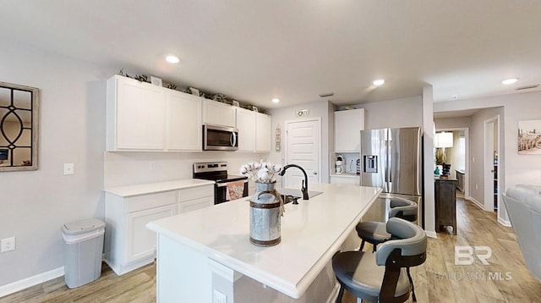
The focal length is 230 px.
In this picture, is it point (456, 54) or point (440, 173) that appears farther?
point (440, 173)

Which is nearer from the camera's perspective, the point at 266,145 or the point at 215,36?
the point at 215,36

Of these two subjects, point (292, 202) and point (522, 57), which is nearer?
point (292, 202)

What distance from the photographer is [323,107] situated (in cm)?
454

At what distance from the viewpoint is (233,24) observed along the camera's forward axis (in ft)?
6.10

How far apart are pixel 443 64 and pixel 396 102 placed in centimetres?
167

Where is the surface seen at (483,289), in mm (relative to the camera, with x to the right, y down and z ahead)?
(2068, 1345, 2195)

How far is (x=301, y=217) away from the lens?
4.86 feet

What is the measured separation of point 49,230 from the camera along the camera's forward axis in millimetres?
2354

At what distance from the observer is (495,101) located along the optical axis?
13.7ft

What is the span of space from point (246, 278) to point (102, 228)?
7.17ft

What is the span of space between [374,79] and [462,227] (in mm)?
3133

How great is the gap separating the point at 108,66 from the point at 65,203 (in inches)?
64.5

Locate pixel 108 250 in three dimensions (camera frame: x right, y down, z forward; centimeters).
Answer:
(-187, 114, 261)

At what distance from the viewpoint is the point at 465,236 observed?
3553 millimetres

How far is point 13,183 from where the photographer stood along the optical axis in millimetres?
2156

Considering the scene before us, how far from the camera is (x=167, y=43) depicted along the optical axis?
2.18m

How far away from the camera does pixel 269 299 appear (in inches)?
45.9

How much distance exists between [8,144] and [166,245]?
6.72 feet

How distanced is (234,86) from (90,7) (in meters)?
2.05

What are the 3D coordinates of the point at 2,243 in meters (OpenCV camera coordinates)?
(-2.50, 0.86, 2.11)

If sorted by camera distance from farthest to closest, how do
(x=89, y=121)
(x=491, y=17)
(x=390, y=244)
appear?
(x=89, y=121), (x=491, y=17), (x=390, y=244)

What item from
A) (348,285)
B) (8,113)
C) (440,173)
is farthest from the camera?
(440,173)
